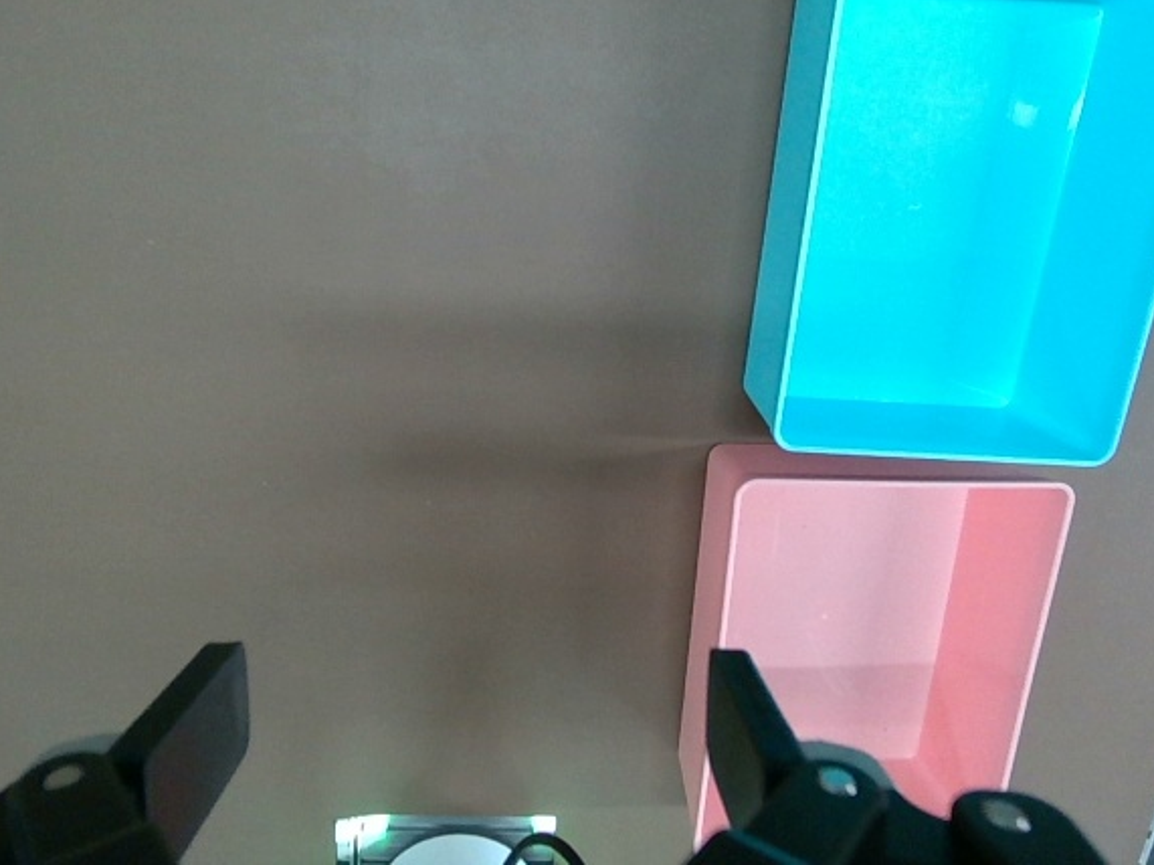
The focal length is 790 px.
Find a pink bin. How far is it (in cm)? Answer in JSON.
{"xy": [886, 653], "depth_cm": 67.3}
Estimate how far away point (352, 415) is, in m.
0.596
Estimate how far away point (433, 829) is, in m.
0.698
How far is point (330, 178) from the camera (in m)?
0.552
